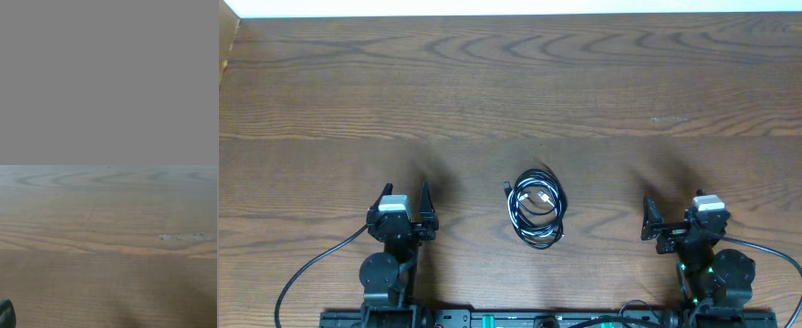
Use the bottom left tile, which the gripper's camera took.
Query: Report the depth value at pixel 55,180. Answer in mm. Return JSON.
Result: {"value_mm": 542}
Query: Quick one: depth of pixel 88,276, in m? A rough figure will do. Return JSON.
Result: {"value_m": 0.31}
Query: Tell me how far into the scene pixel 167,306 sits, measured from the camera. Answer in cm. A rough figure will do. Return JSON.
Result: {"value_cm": 26}
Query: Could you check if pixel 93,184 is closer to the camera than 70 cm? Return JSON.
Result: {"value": true}
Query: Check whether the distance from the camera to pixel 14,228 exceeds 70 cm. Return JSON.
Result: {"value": false}
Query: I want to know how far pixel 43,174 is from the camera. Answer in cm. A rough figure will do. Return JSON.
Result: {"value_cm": 57}
